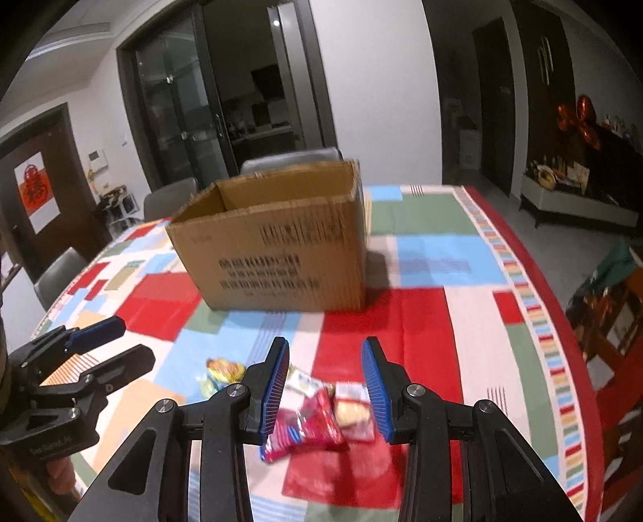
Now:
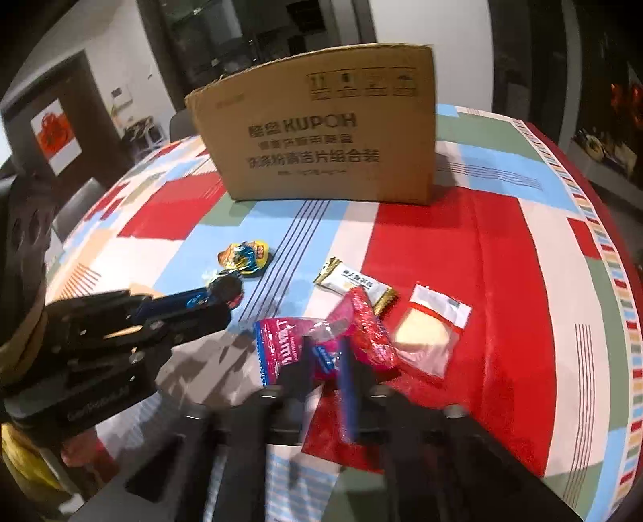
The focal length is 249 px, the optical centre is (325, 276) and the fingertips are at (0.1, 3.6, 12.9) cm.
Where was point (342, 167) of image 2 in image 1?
[292, 291]
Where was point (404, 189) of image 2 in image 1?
[342, 302]
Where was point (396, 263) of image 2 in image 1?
[337, 365]
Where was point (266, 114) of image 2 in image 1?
[231, 252]
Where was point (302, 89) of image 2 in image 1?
[257, 237]
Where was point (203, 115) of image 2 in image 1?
[182, 244]
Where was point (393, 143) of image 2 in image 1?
[328, 274]
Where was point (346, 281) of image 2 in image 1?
[301, 383]
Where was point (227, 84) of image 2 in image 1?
[198, 226]
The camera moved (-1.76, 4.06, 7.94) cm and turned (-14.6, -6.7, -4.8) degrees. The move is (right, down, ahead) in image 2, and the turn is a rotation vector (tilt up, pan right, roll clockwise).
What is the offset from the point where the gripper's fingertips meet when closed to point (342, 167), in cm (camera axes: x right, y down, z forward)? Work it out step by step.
Match in image 1: (292, 291)
Lens distortion: too large to triangulate
Estimated depth: about 20.9 cm
Right of the camera: about 1.5 cm
Down from the camera: about -9.9 cm
From the fingertips = (right, down, depth) - fingertips = (1.5, -9.9, 20.9) - (0.1, 3.6, 12.9) = (1.4, -13.5, 8.0) cm
Between the fingers? no
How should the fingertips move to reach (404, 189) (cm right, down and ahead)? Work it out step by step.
Match in image 1: (342, 302)
Lens distortion: too large to triangulate
Estimated depth: about 20.9 cm
Right of the camera: about 7.3 cm
Down from the camera: about -7.9 cm
From the fingertips = (right, down, depth) - fingertips = (7.3, -7.9, 20.9) - (0.1, 3.6, 12.9) = (7.2, -11.5, 8.0) cm
Between the fingers? no
